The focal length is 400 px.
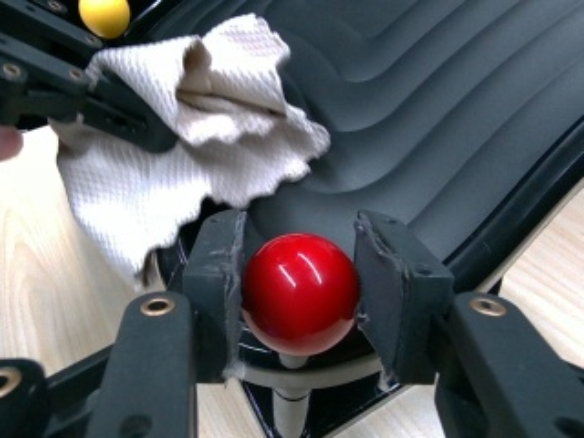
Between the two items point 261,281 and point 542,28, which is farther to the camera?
point 542,28

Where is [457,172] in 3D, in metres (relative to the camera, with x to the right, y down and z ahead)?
(0.054, -0.015, 0.135)

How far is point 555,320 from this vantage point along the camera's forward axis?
256 millimetres

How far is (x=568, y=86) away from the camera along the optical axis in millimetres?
133

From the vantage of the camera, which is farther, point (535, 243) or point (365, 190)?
point (535, 243)

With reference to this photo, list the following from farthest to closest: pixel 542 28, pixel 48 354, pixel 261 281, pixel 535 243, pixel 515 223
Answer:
pixel 535 243 > pixel 48 354 > pixel 542 28 > pixel 515 223 > pixel 261 281

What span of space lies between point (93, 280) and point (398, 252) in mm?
248

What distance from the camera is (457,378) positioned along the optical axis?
65mm

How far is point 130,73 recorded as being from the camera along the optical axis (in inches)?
5.24

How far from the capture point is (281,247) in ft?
0.28

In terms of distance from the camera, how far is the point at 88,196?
16.3cm

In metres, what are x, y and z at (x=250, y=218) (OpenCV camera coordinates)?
(-0.017, 0.000, 0.162)

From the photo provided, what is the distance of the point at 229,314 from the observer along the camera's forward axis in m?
0.07

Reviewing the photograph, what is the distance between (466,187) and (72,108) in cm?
14.2

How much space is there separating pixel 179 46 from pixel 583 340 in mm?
275

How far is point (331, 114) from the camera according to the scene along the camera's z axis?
0.17 metres

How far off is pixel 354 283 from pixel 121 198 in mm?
113
